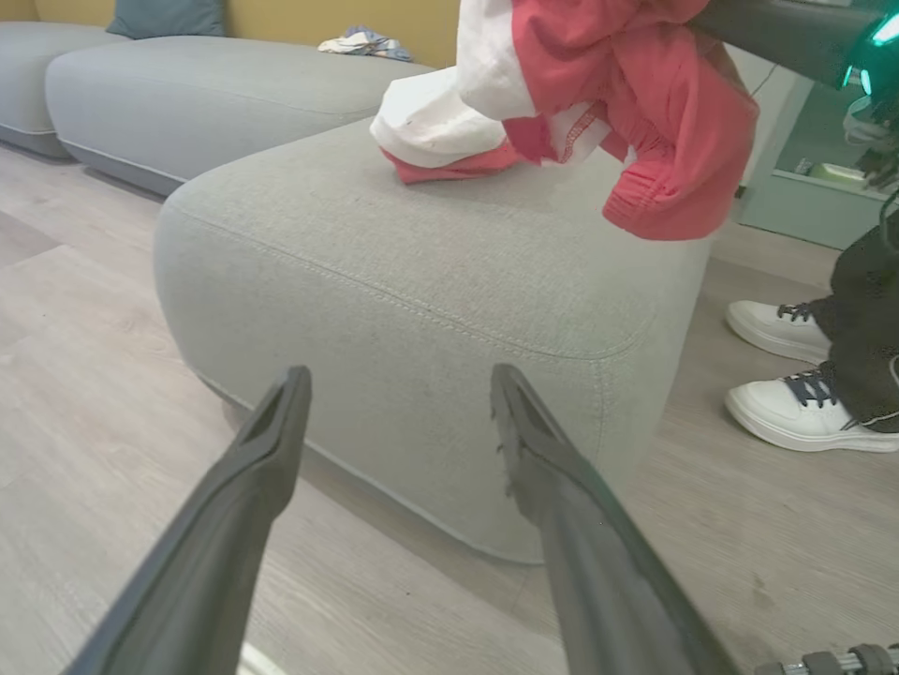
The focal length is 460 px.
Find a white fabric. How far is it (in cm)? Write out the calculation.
Position in the image: (427, 127)
Edges: (418, 75), (448, 164)
Size in pixels = √((448 - 418)² + (164 - 75)²) = 94 px
Physical size ≈ 8.2 cm
Depth = focal length × physical size / size in pixels = 460 × 8.2 / 94 = 40.1 cm
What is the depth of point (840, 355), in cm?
65.6
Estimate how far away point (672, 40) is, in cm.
18.2
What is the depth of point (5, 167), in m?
1.480
